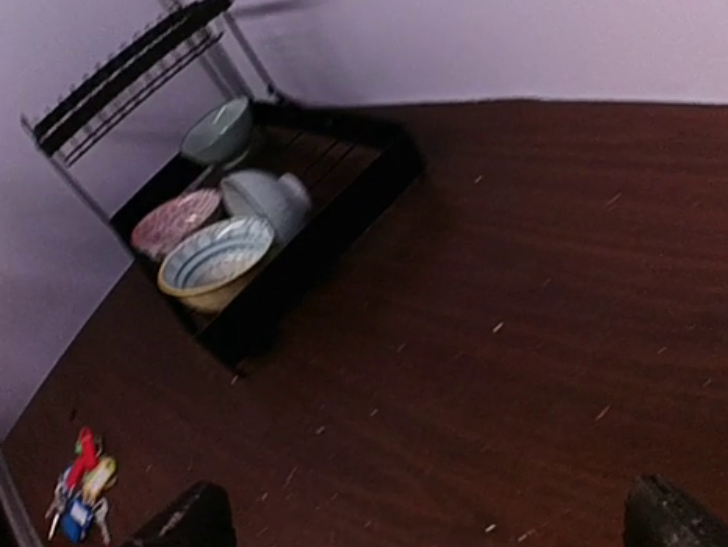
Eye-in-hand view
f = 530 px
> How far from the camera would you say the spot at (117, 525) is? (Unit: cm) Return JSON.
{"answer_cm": 43.4}
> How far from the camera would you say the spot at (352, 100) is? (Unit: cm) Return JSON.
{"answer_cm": 75.0}
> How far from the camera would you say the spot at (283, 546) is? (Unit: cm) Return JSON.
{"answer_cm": 35.1}
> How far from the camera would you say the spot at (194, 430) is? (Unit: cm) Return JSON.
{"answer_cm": 46.9}
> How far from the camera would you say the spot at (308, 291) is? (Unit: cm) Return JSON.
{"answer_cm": 51.3}
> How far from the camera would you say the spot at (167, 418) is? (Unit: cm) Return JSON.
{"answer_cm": 49.8}
